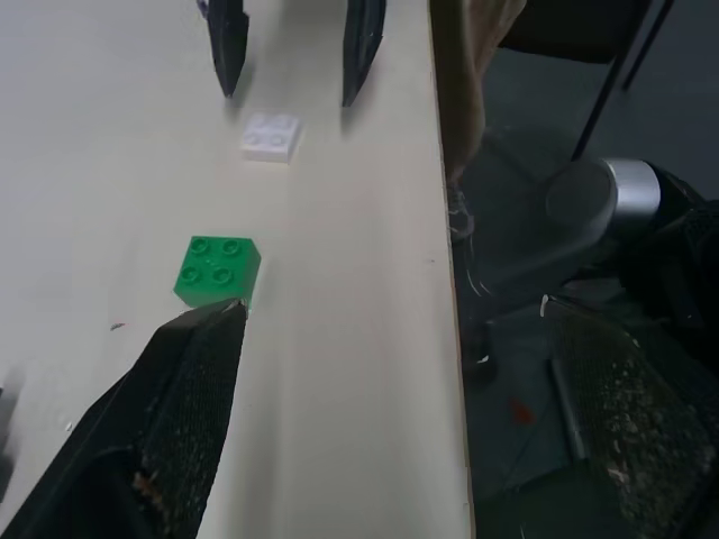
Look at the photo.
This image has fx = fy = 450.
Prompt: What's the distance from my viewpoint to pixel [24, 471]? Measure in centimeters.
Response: 18.2

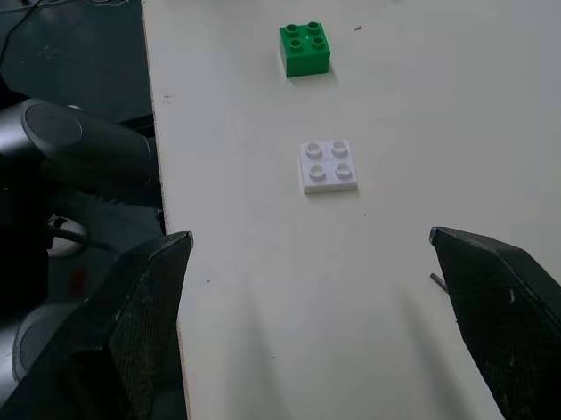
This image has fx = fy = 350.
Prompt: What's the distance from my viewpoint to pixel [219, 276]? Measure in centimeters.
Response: 19.0

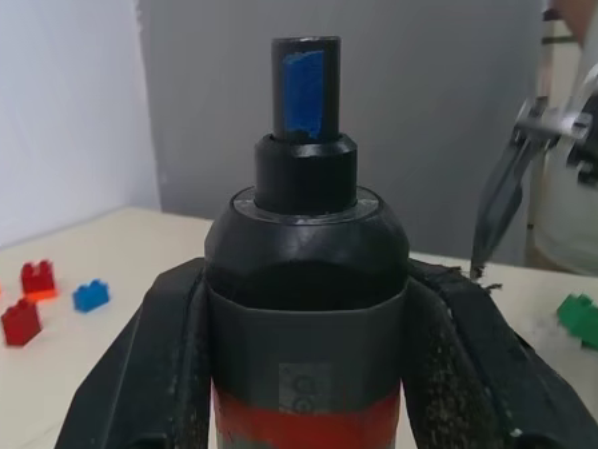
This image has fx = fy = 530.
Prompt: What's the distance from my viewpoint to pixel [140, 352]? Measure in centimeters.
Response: 6.7

